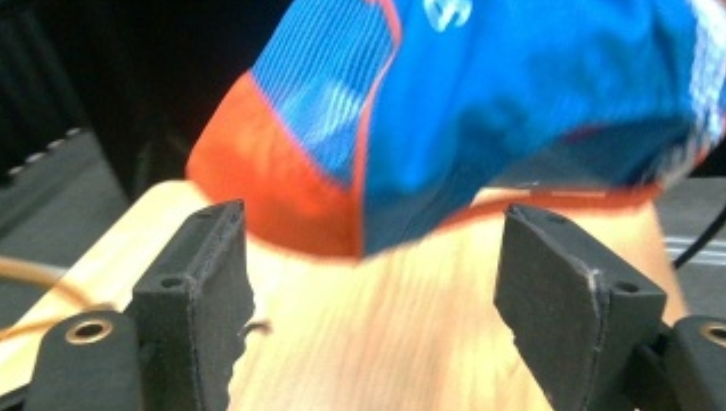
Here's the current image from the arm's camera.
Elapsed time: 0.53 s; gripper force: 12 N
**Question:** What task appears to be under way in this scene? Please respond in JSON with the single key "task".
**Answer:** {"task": "handling a fabric item above a wooden surface with a gripper"}

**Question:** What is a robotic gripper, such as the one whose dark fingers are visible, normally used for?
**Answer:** It is normally used for grasping, holding and moving objects.

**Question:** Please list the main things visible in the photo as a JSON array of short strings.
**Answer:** ["blue and orange fabric item", "light wooden surface", "two dark gripper fingers", "dark background", "cables"]

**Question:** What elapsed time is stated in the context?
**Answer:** 0.53 s

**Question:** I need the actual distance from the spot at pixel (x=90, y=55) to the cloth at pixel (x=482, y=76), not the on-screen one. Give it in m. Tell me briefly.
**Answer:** Just about 1.475 metres.

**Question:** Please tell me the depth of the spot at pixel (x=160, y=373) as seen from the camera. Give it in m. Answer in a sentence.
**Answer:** That's 0.073 metres.

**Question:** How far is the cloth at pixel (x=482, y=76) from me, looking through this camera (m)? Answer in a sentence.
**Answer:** It's about 0.137 metres away.

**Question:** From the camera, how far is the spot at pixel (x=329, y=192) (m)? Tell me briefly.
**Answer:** Depth: 0.146 metres.

